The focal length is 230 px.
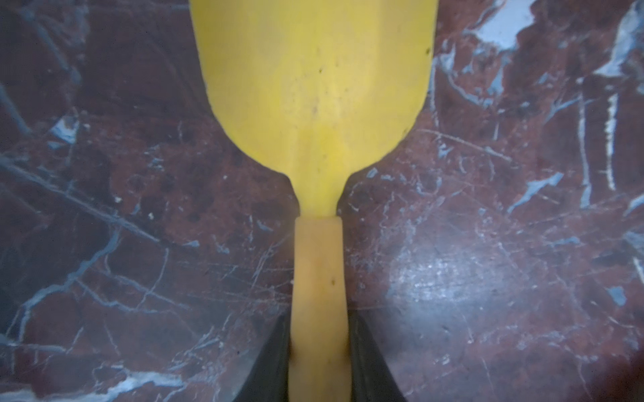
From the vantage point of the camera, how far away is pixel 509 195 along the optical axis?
0.086 m

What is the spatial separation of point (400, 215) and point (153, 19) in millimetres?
117

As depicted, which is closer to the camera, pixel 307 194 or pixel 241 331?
pixel 307 194

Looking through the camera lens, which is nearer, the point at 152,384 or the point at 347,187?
the point at 347,187

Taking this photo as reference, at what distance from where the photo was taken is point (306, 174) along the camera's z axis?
0.259 feet

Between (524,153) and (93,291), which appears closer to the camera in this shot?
(524,153)

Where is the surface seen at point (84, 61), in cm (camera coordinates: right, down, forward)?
(-9.3, -5.1, 8.8)

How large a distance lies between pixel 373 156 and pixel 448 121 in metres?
0.033

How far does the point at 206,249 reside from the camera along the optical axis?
0.319 ft

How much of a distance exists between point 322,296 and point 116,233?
0.095 m

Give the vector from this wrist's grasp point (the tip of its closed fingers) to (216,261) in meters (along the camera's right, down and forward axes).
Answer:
(-0.045, -0.025, 0.002)

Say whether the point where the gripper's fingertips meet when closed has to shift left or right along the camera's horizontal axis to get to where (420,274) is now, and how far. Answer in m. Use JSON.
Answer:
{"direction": "right", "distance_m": 0.041}

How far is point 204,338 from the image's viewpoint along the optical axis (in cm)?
10.4

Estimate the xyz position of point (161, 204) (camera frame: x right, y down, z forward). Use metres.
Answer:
(-0.067, 0.002, 0.095)

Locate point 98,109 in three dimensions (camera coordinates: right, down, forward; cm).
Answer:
(-9.0, -3.4, 9.1)

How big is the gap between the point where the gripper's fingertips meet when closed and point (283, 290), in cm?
2.1

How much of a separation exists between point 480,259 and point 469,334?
0.032 metres

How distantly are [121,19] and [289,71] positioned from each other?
71 mm

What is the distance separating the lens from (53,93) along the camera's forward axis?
0.091m

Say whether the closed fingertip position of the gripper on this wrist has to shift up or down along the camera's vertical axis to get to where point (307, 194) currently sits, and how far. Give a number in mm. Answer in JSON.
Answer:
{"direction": "up", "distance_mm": 52}

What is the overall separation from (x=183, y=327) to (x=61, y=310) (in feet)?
0.197

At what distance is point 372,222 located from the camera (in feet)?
0.298

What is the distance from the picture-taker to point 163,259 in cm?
9.9

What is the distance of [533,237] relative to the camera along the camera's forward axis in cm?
8.8

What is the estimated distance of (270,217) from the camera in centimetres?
9.3
